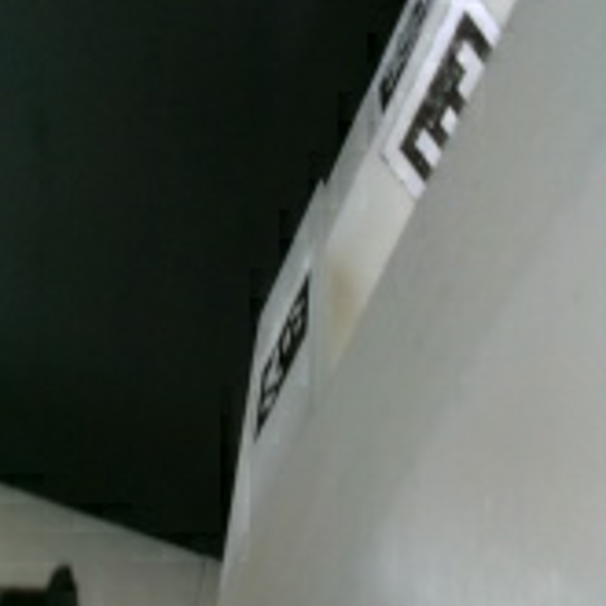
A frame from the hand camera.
the spot at (174,593) z distance from camera: 7 in
the spot at (112,457) observed depth: 7 in
depth at the spot at (365,214): 5 in
viewer distance to the spot at (27,170): 6 in
the spot at (354,247) camera depth: 5 in
